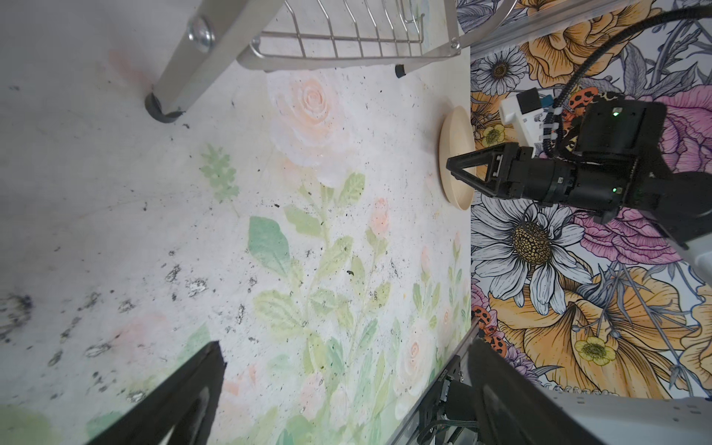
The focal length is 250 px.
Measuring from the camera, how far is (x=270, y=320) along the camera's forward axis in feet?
0.64

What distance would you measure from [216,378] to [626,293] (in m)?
0.81

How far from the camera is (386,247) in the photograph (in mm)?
331

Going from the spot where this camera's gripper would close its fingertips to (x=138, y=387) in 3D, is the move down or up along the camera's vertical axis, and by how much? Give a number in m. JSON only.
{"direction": "down", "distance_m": 0.036}

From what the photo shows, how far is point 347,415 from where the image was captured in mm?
268

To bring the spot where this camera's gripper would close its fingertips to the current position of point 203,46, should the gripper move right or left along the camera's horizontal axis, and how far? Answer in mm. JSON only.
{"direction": "left", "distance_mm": 47}

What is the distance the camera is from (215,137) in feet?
0.54

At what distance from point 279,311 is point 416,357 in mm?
297

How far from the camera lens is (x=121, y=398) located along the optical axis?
5.03 inches

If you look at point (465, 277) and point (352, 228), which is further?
point (465, 277)

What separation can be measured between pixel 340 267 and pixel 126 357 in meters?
0.17

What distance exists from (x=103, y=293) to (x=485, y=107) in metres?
0.85

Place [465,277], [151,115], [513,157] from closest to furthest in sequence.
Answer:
1. [151,115]
2. [513,157]
3. [465,277]

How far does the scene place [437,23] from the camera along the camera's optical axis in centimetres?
47.6

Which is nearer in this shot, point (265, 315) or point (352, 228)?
point (265, 315)

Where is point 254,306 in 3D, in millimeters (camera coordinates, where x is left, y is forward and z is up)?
(68, 185, -64)

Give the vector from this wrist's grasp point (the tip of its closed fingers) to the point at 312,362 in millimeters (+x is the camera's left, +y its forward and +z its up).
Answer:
(31, 135, -76)

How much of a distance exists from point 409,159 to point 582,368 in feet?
2.16

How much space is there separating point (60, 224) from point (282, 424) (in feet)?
0.64

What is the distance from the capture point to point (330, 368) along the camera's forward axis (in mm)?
247

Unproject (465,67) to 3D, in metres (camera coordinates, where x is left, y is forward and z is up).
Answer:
(-0.297, 0.629, 0.345)

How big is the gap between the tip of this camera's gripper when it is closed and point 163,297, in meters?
0.11

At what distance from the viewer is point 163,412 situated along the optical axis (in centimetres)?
6.3

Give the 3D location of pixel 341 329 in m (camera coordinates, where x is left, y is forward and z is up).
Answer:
(0.006, 0.260, -0.112)

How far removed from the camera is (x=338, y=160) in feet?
0.84

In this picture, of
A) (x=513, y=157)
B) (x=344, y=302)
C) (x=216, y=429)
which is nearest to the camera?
(x=216, y=429)
